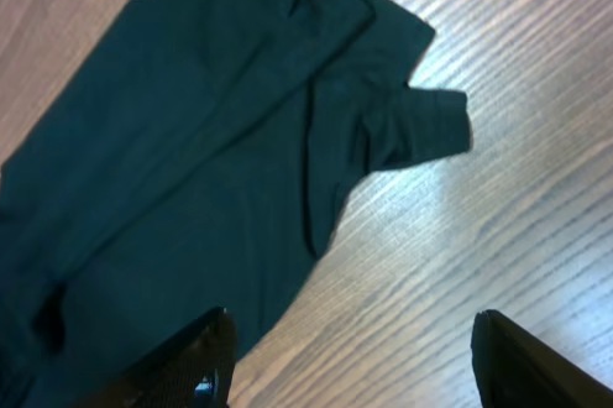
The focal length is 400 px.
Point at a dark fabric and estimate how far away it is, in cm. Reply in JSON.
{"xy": [236, 104], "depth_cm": 30.9}
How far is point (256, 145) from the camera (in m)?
0.310
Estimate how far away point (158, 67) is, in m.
0.323
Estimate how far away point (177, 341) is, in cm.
7.3
